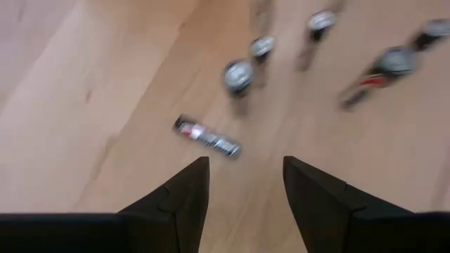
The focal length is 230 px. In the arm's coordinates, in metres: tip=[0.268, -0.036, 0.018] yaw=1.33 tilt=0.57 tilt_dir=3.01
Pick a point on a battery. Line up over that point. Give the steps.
Battery: pixel (186, 126)
Going straight down, the gripper lands at: (247, 170)
Offset right in the picture ≈ -0.039 m
Offset up in the picture ≈ 0.029 m
Picture right, in the arm's axes = (cos(yaw), sin(yaw)) = (cos(1.33), sin(1.33)) = (0.238, 0.971)
Picture up, in the arm's axes = (-sin(yaw), cos(yaw)) = (-0.971, 0.238)
Move = offset right · picture right + offset up · picture up = -0.039 · (0.238, 0.971) + 0.029 · (-0.971, 0.238) = (-0.037, -0.031) m
Target = tip + move = (0.268, -0.036) + (-0.037, -0.031) = (0.231, -0.067) m
Length of the move = √((-0.037)² + (-0.031)²) = 0.048 m
Lined up before the move (within 0.02 m)? 0.048 ≥ 0.02, so no
